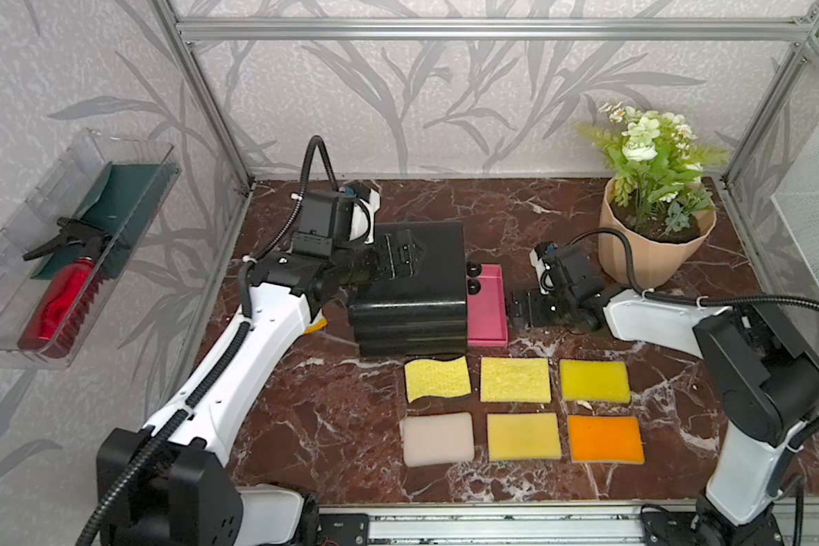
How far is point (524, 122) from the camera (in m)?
1.161
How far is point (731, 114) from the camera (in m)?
1.144
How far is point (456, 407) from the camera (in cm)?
88.0
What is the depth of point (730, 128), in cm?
117.1
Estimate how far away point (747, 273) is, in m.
1.064
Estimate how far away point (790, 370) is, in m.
0.509
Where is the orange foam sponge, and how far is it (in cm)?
(594, 438), 84.2 cm
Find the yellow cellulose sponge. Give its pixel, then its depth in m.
(502, 379), 0.901 m
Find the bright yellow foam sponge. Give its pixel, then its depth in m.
(607, 381), 0.901 m
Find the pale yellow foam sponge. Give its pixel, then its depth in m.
(511, 436), 0.833 m
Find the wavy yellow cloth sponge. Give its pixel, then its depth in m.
(424, 377), 0.894 m
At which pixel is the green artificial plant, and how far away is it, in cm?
(646, 153), 85.2 cm
